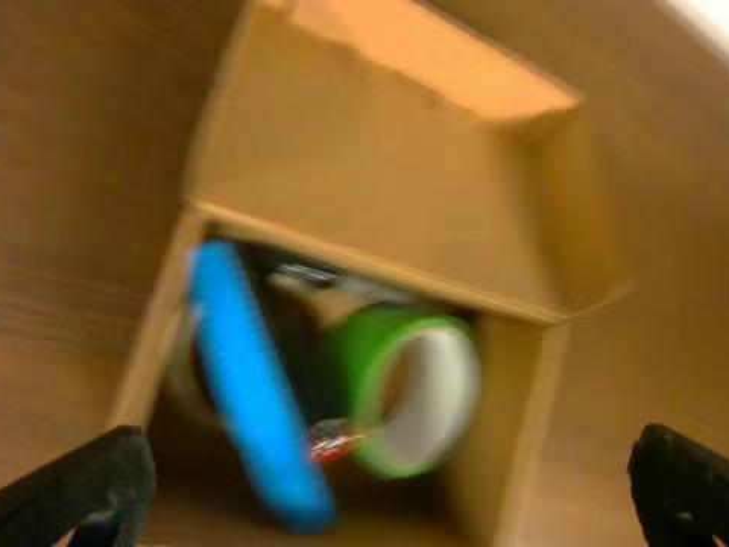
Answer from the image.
point x=385, y=309 depth value (m): 0.286
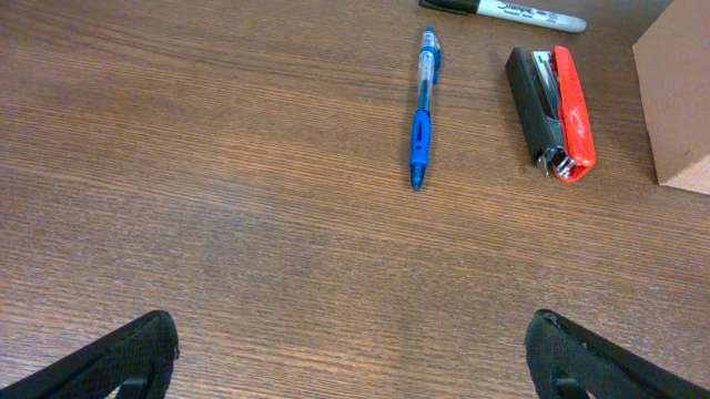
point x=142, y=139 depth value (m): 0.224
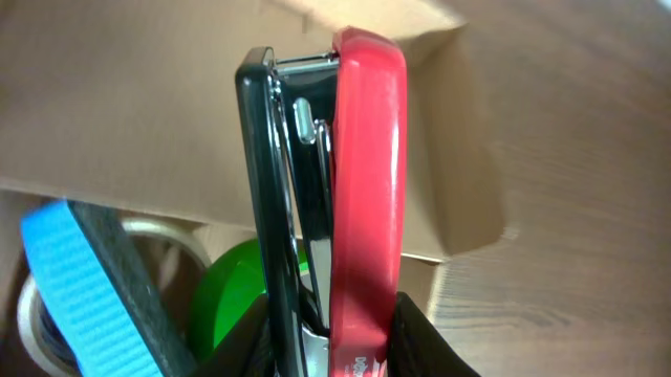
point x=384, y=202 depth value (m): 0.067
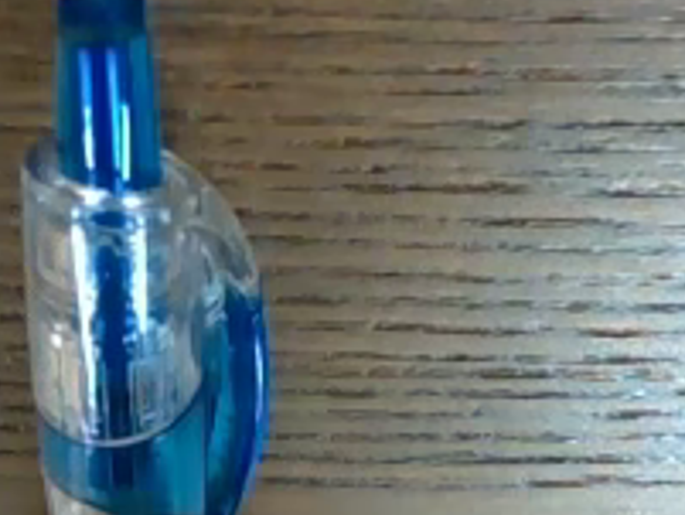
point x=642, y=172 depth value (m): 0.079
